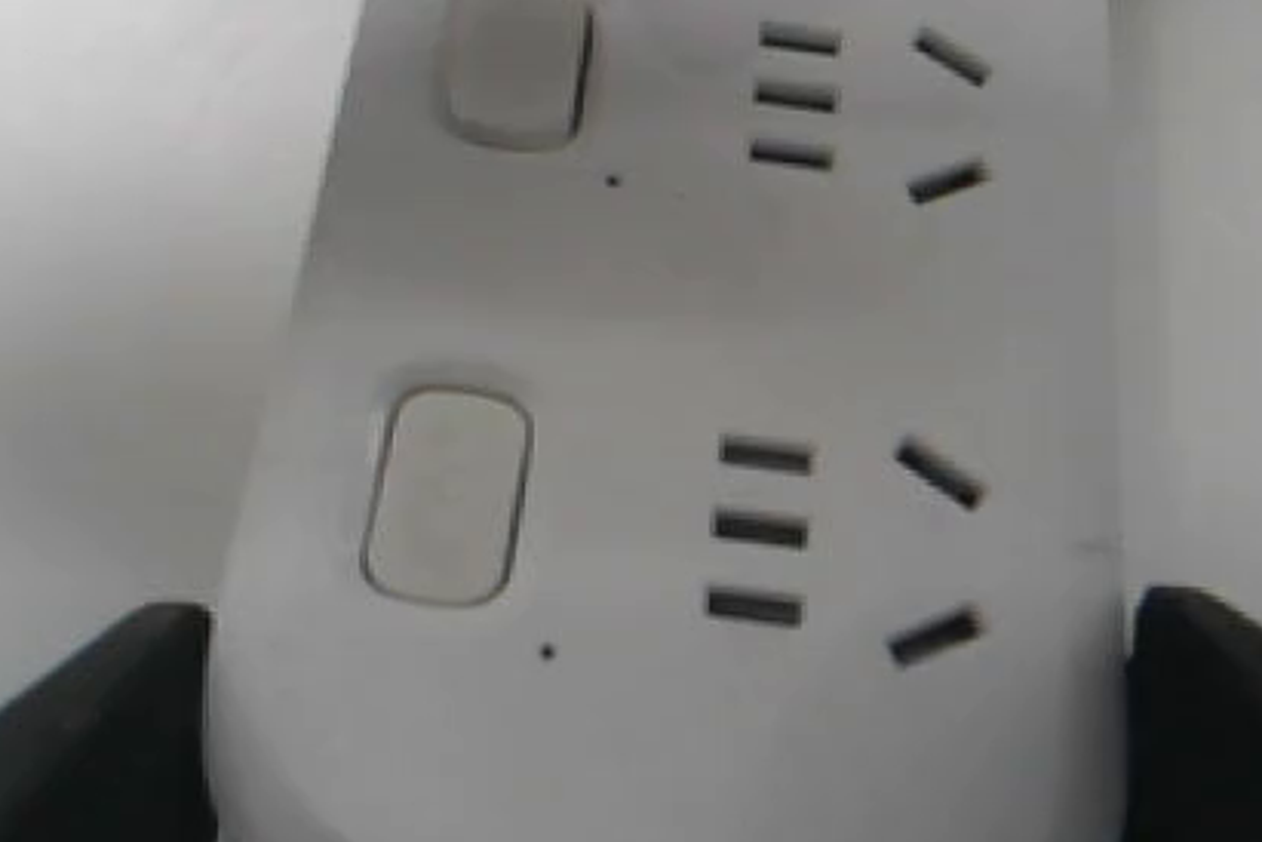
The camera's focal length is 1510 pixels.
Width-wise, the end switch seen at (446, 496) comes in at 1.1 cm.
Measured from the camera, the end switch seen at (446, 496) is 11.6 cm away.
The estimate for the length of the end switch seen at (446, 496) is 1.7 cm.
